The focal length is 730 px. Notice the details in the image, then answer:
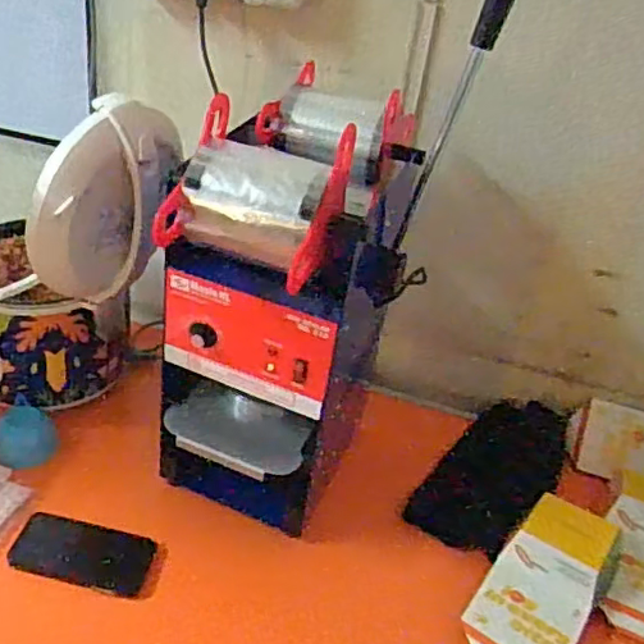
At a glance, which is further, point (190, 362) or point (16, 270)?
point (16, 270)

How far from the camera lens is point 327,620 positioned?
86.1 cm

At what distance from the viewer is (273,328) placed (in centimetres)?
75.6

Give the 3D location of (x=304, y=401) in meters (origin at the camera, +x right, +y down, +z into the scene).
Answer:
(-0.022, 0.084, 0.782)

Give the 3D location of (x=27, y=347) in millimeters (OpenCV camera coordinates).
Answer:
(-391, 33, 927)

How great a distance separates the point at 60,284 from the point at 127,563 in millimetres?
343

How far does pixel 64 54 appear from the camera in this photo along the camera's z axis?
1.051 metres

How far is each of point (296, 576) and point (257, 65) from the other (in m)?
0.657

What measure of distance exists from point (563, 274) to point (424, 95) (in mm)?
326

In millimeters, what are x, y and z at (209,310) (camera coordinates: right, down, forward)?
(-124, -13, 779)

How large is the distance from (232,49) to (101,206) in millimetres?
308

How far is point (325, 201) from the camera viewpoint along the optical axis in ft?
2.175

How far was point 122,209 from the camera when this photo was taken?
82.5 centimetres

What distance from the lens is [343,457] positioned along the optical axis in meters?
0.957

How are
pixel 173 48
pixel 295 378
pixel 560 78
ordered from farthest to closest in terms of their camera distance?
pixel 173 48
pixel 560 78
pixel 295 378

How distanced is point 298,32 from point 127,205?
329 mm

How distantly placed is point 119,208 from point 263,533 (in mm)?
427

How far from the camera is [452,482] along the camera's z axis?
1.009 metres

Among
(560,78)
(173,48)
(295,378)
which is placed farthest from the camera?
(173,48)

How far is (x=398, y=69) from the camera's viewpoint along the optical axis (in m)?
0.951

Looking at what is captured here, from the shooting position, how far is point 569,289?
1049 millimetres

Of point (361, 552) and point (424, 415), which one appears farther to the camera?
point (424, 415)

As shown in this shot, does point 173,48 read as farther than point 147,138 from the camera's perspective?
Yes
